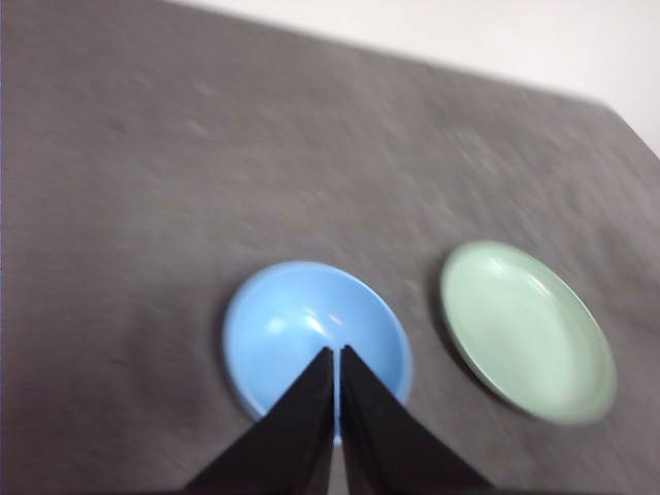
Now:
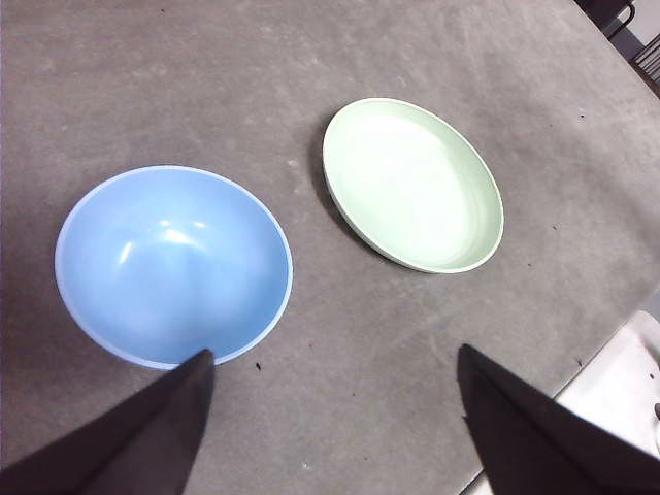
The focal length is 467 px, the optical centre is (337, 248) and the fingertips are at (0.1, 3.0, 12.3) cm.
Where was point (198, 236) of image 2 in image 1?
[330, 328]
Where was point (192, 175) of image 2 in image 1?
[340, 277]
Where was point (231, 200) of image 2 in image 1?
[366, 303]
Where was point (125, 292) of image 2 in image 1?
[267, 362]
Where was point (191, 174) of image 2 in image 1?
[339, 276]
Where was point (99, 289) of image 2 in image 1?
[253, 353]
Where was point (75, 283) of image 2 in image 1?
[241, 344]
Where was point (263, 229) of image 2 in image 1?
[387, 333]
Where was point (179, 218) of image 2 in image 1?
[321, 310]
